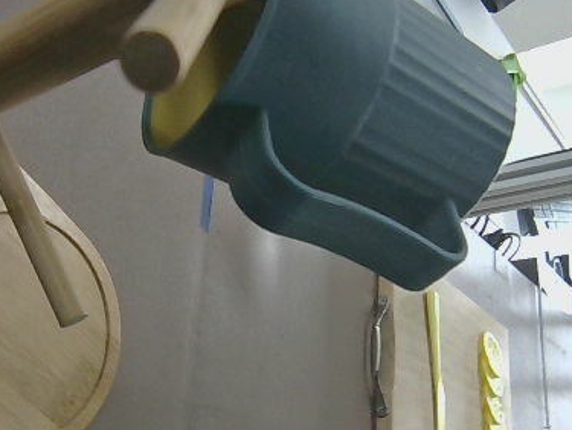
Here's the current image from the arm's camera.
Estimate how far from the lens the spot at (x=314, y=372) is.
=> 0.598 m
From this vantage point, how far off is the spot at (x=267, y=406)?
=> 0.534 m
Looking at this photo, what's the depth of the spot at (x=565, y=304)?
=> 1.440 m
